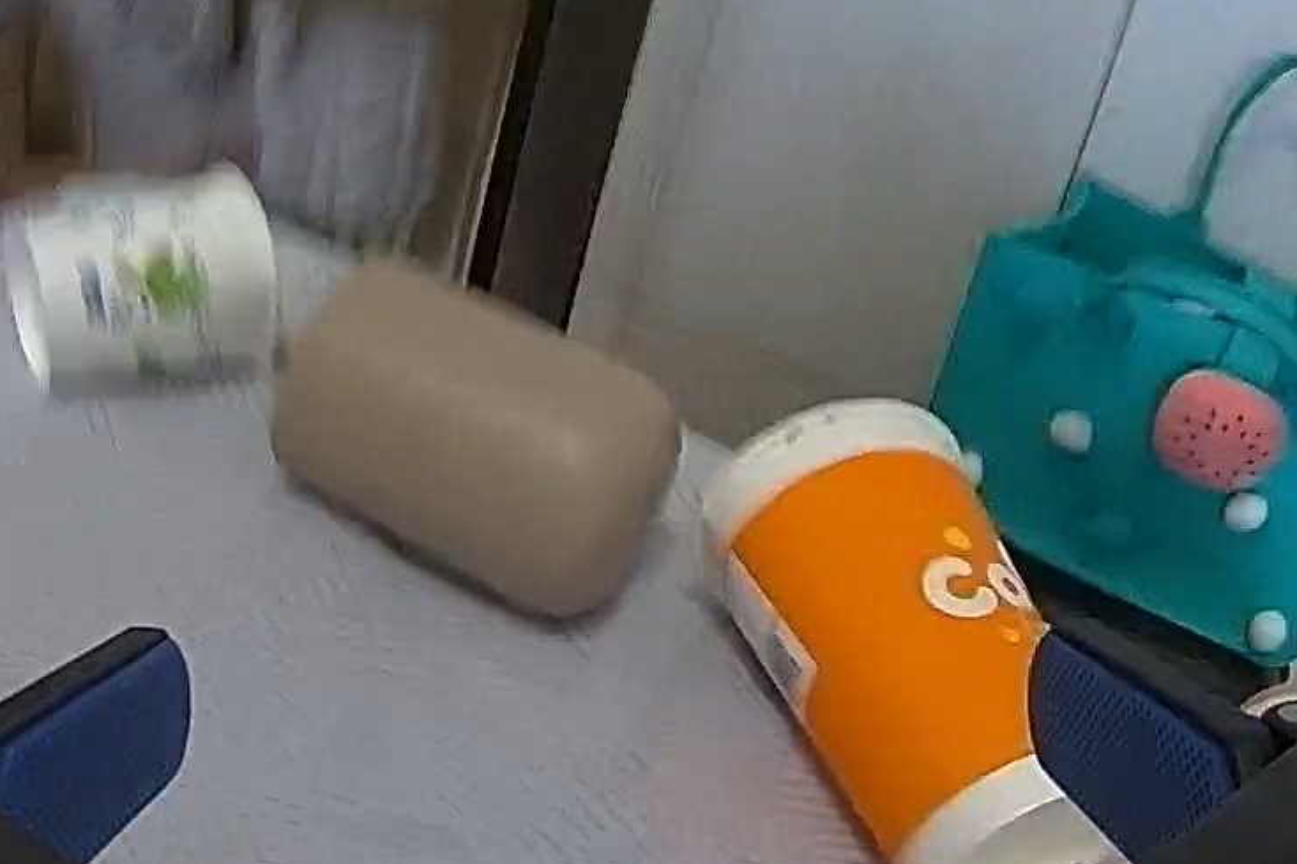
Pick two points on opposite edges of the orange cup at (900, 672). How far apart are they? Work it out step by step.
Actual size ≈ 7.1 cm
Edges: (790, 720), (1038, 613)
Apparent size = √((1038 - 790)² + (720 - 613)²) = 270 px
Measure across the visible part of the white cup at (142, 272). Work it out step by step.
Actual size ≈ 6.6 cm
Edges: (132, 192), (158, 386)
Apparent size = √((158 - 132)² + (386 - 192)²) = 196 px
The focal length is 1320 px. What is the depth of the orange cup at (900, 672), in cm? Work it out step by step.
Depth = focal length · actual size / apparent size = 1320 · 7.1 / 270 = 34.7 cm
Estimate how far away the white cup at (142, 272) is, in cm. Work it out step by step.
Depth = focal length · actual size / apparent size = 1320 · 6.6 / 196 = 44.4 cm
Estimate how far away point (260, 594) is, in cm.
35.4
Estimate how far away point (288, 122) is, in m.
1.132
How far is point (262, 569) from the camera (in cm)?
36.4
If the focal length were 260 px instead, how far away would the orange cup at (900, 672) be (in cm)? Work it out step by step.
Depth = focal length · actual size / apparent size = 260 · 7.1 / 270 = 6.8 cm
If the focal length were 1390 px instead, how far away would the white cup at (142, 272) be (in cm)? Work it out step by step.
Depth = focal length · actual size / apparent size = 1390 · 6.6 / 196 = 46.8 cm
